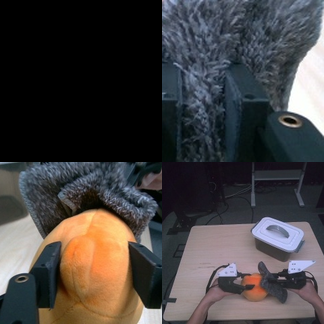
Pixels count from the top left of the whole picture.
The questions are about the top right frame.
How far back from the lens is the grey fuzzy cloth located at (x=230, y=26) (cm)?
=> 8.9 centimeters, roughly.
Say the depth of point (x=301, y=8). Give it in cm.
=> 9.9 centimeters or so.
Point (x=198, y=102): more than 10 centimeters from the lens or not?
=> no
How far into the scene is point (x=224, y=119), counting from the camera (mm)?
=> It's roughly 90 millimeters from the lens.
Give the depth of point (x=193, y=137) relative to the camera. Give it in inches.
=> Roughly 3.4 inches from the viewpoint.
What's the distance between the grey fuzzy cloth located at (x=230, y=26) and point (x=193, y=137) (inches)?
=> Straight line: 1.5 inches.
